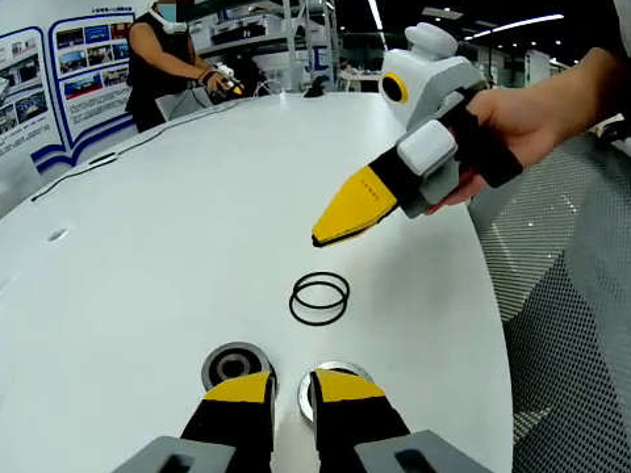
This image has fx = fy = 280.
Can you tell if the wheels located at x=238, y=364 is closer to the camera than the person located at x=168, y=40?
Yep.
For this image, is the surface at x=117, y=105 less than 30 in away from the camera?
Nope.
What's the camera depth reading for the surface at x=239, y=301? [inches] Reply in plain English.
From the viewpoint of this photo, the surface at x=239, y=301 is 8.4 in away.
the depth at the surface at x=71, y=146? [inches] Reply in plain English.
The range from the camera to the surface at x=71, y=146 is 58.1 in.
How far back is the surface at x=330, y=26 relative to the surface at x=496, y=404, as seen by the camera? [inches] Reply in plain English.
In this image, the surface at x=330, y=26 is behind the surface at x=496, y=404 by roughly 107.7 in.
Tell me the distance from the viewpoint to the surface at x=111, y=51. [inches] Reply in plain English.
Along the camera's viewing axis, the surface at x=111, y=51 is 60.0 in out.
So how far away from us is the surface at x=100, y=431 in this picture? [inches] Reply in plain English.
Measured from the camera, the surface at x=100, y=431 is 4.2 in away.
